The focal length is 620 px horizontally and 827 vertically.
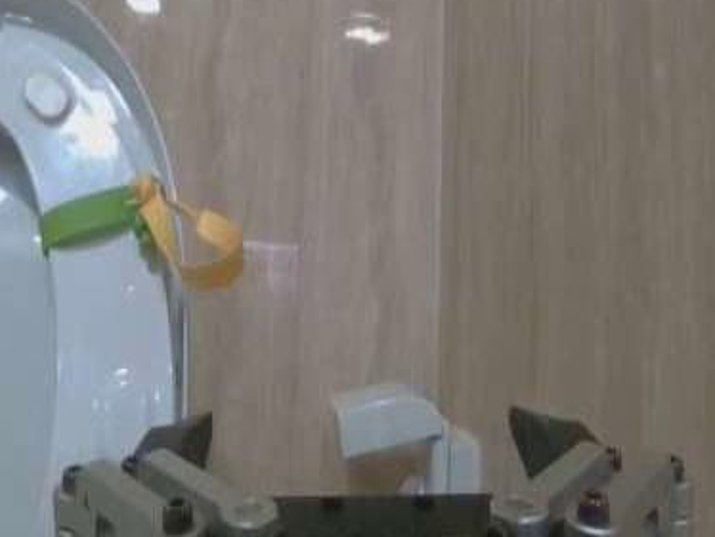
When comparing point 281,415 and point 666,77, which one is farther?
point 281,415

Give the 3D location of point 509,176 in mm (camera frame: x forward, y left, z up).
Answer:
(641, -158, 72)

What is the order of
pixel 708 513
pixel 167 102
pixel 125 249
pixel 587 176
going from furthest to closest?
1. pixel 167 102
2. pixel 587 176
3. pixel 125 249
4. pixel 708 513

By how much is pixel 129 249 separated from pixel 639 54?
383 mm

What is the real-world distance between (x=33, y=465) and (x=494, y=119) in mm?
514

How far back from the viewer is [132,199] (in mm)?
453

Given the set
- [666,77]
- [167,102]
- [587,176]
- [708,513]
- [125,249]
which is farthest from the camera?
[167,102]

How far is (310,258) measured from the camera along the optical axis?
0.83 metres

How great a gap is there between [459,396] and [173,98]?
466 millimetres

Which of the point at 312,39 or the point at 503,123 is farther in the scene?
the point at 312,39

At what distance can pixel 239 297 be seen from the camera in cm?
80.5

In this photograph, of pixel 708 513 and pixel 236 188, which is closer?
pixel 708 513

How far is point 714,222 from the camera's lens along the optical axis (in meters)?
0.36

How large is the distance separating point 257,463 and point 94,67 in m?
0.44

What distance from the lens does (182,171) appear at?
0.79 meters

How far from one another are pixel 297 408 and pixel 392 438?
0.18 metres

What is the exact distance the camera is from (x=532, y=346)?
58.0cm

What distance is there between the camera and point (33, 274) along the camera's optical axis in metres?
0.48

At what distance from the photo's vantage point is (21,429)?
454 millimetres

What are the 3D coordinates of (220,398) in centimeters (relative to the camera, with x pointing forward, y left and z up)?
(79.5, 17.7, -12.5)

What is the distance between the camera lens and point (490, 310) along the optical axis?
0.68m

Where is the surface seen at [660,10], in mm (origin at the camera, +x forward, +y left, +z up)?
(414, -206, 131)

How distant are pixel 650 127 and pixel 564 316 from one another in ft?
0.49
